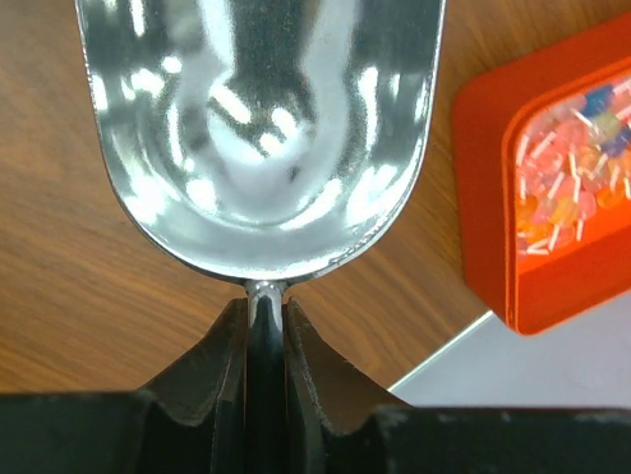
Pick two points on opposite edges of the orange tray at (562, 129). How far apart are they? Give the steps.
Real size ≈ 19.4 cm
Edge pixels: (560, 42), (560, 321)
Apparent size = 321 - 42 = 279 px
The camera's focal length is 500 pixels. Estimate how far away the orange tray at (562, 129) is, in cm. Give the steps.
Depth = focal length · real size / apparent size = 500 · 19.4 / 279 = 34.8 cm
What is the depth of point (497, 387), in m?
0.442
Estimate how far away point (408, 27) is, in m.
0.089
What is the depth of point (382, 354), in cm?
42.2
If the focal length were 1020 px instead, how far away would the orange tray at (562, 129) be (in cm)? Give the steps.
Depth = focal length · real size / apparent size = 1020 · 19.4 / 279 = 70.9 cm
